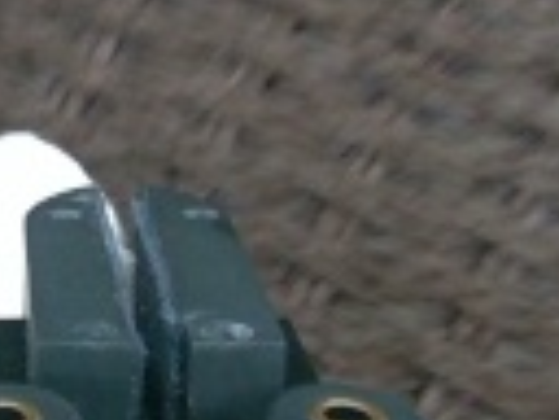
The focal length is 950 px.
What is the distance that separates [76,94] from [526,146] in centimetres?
7.5

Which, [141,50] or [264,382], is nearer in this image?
[264,382]

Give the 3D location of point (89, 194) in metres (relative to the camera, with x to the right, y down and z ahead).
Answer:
(-0.022, -0.002, 0.111)

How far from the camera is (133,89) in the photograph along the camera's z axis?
0.528 feet

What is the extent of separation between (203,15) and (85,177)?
36 mm

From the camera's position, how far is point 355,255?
0.161 meters

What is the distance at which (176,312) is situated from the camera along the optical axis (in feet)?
0.274

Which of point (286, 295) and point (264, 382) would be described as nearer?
point (264, 382)

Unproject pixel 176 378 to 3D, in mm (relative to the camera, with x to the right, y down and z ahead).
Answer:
(-9, 14, 81)

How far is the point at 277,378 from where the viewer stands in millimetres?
81

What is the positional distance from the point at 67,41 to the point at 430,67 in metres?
0.062

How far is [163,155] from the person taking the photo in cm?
15.9

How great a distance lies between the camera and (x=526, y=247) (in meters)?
0.167

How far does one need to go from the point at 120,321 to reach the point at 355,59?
0.098m

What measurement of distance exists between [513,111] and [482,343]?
1.56 inches

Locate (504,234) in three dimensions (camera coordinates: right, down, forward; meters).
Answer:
(0.035, 0.004, 0.167)

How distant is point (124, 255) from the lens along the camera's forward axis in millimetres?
101

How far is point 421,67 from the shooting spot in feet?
0.563

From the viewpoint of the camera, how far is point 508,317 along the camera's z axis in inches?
6.43
